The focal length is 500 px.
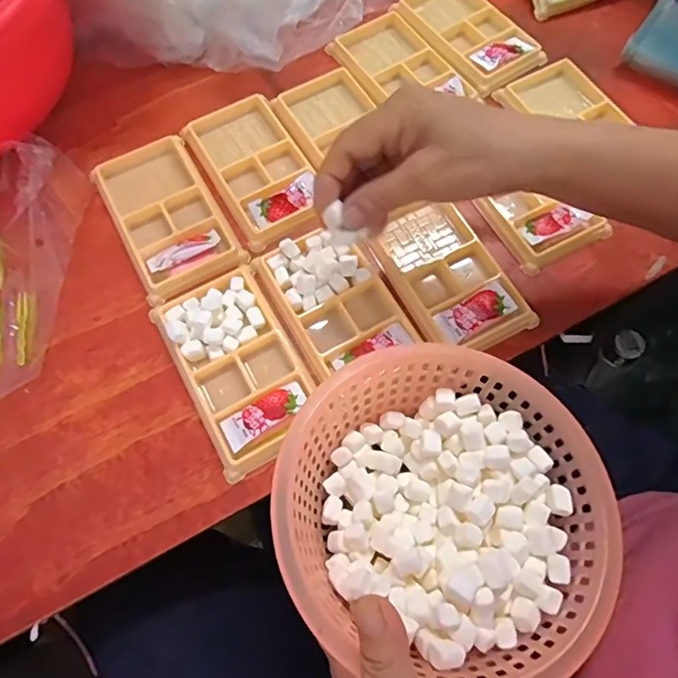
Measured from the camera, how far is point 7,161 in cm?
38.3

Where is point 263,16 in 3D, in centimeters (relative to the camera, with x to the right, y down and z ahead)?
(-6.7, -28.7, 44.0)

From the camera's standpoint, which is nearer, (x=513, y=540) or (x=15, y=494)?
(x=513, y=540)

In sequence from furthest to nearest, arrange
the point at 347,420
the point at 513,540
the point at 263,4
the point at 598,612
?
the point at 263,4, the point at 347,420, the point at 513,540, the point at 598,612

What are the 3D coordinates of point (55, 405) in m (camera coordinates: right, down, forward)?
(-0.193, 0.045, 0.342)

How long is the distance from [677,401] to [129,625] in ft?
3.373

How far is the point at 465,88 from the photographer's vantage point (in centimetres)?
43.1

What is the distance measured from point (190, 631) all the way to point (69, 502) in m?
0.149

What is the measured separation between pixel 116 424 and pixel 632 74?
51.6 centimetres

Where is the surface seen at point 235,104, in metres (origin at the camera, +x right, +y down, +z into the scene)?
(-0.089, -0.201, 0.425)

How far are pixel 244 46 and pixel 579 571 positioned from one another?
0.466m

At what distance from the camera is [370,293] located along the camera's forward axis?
1.209 ft

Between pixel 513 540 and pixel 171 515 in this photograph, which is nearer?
pixel 513 540

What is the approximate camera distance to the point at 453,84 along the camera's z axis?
0.433 metres

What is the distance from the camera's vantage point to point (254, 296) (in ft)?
1.190

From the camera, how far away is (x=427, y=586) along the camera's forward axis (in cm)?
27.4

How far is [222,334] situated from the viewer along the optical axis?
34.8 cm

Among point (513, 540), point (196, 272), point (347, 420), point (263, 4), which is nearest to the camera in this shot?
point (513, 540)

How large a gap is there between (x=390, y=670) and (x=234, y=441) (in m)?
0.165

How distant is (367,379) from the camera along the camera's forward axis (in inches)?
11.86

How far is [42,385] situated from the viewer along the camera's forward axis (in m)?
0.346

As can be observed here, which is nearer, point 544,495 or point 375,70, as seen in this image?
point 544,495

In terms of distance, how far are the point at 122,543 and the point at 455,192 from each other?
11.37 inches
